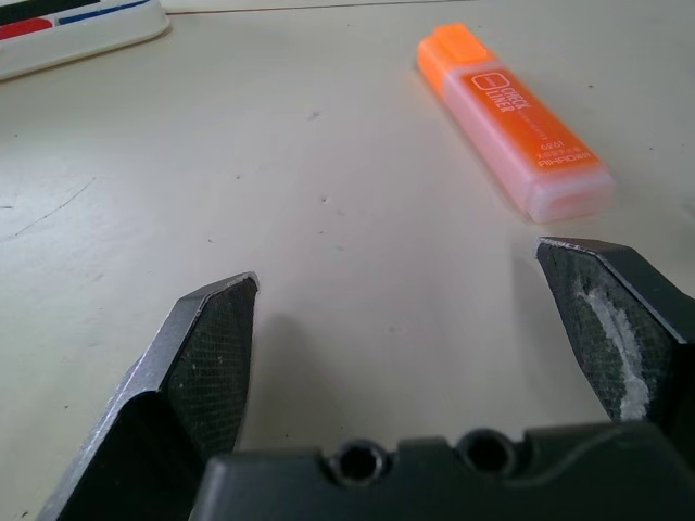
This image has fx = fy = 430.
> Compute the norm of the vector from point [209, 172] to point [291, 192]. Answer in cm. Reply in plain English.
The Euclidean distance from point [209, 172] to point [291, 192] measures 3.0 centimeters.
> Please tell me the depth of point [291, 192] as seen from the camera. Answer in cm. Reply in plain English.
The estimated depth of point [291, 192] from the camera is 14.1 centimeters.
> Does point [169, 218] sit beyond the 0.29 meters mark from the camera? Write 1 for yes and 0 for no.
0
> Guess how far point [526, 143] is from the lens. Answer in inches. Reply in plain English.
The distance between the lens and point [526, 143] is 4.9 inches.
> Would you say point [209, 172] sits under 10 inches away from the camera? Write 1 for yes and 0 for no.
1
